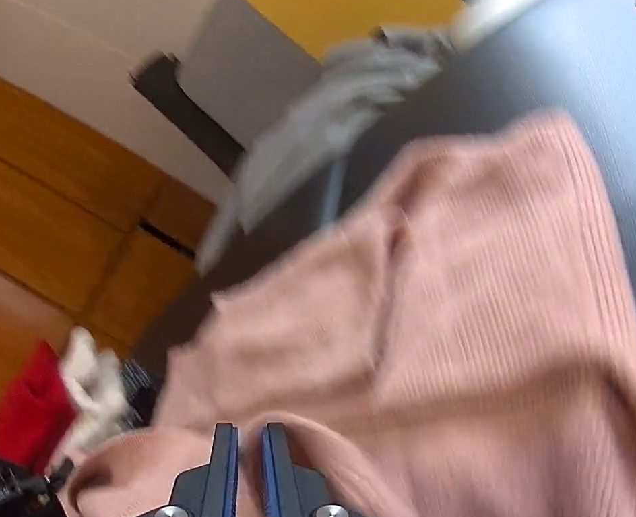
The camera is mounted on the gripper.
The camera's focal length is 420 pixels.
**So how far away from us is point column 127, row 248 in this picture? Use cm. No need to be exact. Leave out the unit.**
141

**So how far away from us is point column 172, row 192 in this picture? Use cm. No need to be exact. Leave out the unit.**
167

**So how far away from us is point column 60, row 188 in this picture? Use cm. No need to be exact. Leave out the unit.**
134

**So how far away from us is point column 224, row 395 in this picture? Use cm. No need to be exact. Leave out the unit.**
35

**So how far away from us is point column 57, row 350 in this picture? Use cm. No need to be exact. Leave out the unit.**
109

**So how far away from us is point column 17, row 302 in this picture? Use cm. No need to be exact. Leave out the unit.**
107

